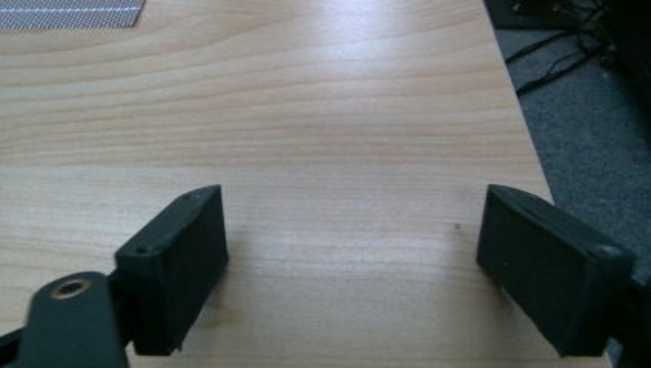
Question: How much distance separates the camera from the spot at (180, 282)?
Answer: Approx. 7 cm

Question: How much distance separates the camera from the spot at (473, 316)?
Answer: Approx. 9 cm

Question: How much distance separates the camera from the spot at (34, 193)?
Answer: Approx. 11 cm

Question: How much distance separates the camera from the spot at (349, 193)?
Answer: Approx. 11 cm

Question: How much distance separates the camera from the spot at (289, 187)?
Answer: Approx. 11 cm

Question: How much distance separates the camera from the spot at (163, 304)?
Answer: Approx. 6 cm

